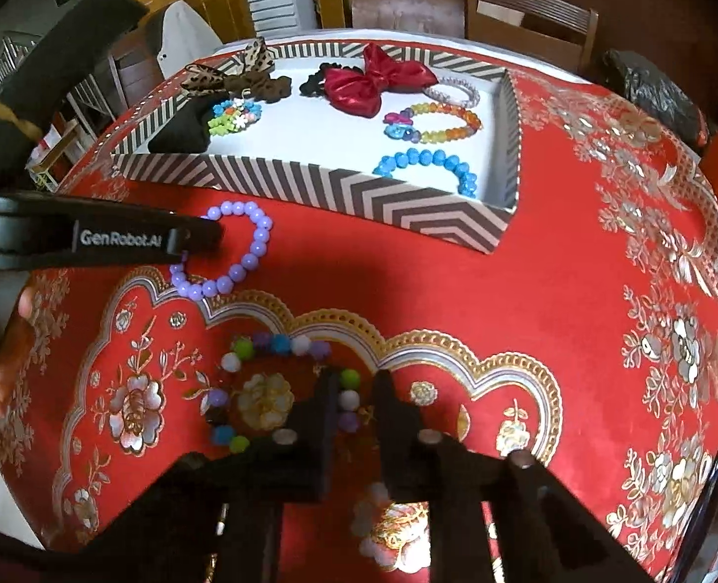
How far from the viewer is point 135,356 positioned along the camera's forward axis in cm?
13.9

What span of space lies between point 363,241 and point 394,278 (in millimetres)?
28

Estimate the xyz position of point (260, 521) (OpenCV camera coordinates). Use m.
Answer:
(-0.021, 0.050, 0.049)

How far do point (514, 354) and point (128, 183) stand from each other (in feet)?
1.12

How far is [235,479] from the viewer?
61 mm

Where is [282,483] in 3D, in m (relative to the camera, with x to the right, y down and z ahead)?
(-0.018, 0.047, 0.062)

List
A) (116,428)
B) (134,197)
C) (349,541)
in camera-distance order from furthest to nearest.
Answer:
(134,197)
(116,428)
(349,541)

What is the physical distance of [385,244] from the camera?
163mm

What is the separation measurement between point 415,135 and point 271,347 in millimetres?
180

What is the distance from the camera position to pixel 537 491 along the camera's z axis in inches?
2.08

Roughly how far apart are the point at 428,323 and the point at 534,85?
37.8 cm

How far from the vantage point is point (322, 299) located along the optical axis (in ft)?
0.49

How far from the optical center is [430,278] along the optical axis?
15.2 cm

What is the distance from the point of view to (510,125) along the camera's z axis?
17.9 cm

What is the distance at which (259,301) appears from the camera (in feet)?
0.49

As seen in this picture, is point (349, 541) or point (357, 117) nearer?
point (349, 541)

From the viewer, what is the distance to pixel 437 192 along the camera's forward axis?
13.1cm

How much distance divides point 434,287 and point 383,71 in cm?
22.7

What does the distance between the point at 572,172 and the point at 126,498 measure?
385 millimetres

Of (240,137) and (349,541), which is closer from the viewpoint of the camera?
(349,541)

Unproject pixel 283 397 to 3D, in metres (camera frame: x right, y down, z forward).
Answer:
(-0.034, 0.048, 0.127)

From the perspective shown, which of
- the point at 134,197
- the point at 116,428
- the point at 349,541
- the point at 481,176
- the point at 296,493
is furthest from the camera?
the point at 134,197

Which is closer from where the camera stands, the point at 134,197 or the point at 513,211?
the point at 513,211
